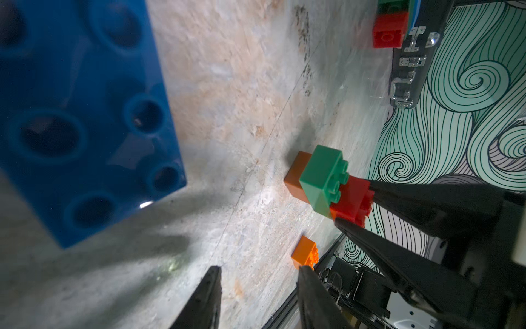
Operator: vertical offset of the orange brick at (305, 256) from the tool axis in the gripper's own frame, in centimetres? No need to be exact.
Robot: Down: 11 cm
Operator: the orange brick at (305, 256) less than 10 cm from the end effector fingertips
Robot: No
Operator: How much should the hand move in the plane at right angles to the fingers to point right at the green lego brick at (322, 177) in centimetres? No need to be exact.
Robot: Right: 4 cm, up: 2 cm
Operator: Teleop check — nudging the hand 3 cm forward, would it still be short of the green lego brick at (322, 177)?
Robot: Yes
